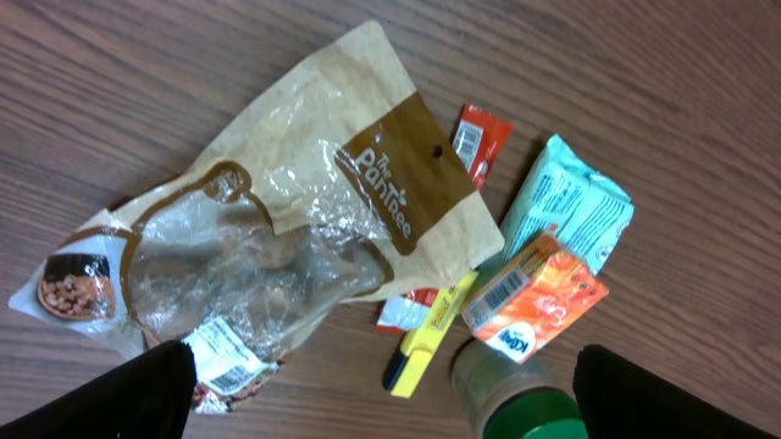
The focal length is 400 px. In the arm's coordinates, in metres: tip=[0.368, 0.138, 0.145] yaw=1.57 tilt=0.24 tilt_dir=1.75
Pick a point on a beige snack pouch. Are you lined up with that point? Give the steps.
Beige snack pouch: at (313, 215)
Going straight down, the gripper lands at: (333, 197)
Gap right in the image ≈ -0.011 m
Gap up in the image ≈ -0.010 m
Image right, in the arm's axes = (cos(yaw), sin(yaw)) = (cos(1.57), sin(1.57)) = (0.001, 1.000)
Image up, in the arm's axes = (-sin(yaw), cos(yaw)) = (-1.000, 0.001)
Move = gap right * image right + gap up * image up = -0.011 * (0.001, 1.000) + (-0.010) * (-1.000, 0.001) = (0.010, -0.011) m
New position = tip + move = (0.368, 0.138) + (0.010, -0.011) = (0.378, 0.127) m
Length of the move = sqrt(0.010^2 + (-0.011)^2) = 0.015 m
Lined up (within 0.02 m)? 0.015 < 0.02, so yes
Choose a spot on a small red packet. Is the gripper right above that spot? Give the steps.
Small red packet: at (483, 132)
Going straight down, the gripper lands at: (333, 197)
Gap right in the image ≈ 0.091 m
Gap up in the image ≈ 0.027 m
Image right, in the arm's axes = (cos(yaw), sin(yaw)) = (cos(1.57), sin(1.57)) = (0.001, 1.000)
Image up, in the arm's axes = (-sin(yaw), cos(yaw)) = (-1.000, 0.001)
Move = gap right * image right + gap up * image up = 0.091 * (0.001, 1.000) + 0.027 * (-1.000, 0.001) = (-0.027, 0.091) m
New position = tip + move = (0.368, 0.138) + (-0.027, 0.091) = (0.341, 0.229) m
Length of the move = sqrt((-0.027)^2 + 0.091^2) = 0.095 m
Lined up (within 0.02 m)? 0.095 >= 0.02, so no
